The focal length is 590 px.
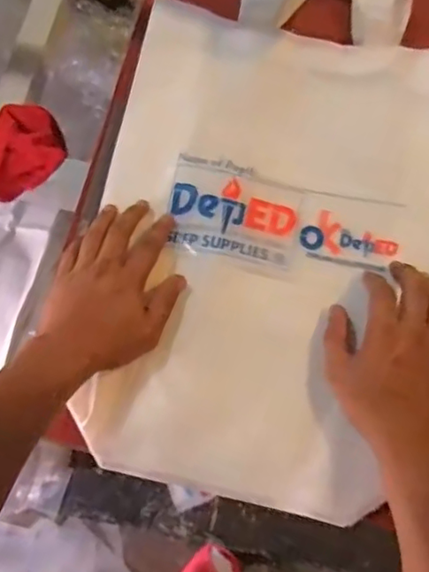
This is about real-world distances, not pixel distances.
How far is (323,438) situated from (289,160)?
0.276 meters

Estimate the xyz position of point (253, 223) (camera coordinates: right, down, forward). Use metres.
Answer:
(0.037, -0.060, 0.572)

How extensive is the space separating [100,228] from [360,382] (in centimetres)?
27.3

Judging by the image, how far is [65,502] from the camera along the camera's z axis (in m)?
1.317

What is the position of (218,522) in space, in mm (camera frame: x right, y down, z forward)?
(8, 532, 1317)

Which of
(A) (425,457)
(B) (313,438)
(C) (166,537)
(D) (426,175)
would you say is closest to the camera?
(A) (425,457)

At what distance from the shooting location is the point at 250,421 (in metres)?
0.538

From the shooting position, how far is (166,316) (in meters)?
0.537

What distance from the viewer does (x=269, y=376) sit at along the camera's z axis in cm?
54.5

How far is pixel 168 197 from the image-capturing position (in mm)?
589

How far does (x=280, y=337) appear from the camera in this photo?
21.66 inches

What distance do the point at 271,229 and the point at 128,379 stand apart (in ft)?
0.650

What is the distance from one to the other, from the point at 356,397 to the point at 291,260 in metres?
0.142

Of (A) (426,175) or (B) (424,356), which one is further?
(A) (426,175)

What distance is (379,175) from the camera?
23.38 inches

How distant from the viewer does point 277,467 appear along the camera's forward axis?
525mm

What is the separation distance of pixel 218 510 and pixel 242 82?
3.279ft

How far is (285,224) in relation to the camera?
0.579 m

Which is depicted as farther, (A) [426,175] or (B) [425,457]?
(A) [426,175]

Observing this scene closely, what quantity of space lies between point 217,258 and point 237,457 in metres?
0.184

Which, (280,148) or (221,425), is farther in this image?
(280,148)

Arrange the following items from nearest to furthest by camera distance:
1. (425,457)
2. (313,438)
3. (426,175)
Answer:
(425,457) < (313,438) < (426,175)

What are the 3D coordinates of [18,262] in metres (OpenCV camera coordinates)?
(-0.324, -0.039, 0.959)
